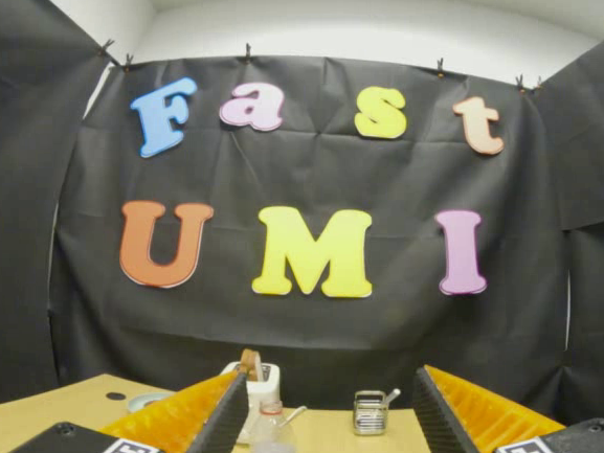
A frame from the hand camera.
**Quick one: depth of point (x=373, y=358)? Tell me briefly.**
87.8 centimeters or so.

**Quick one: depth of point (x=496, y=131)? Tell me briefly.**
114.2 centimeters or so.

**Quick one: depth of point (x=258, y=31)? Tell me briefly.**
181.1 centimeters or so.

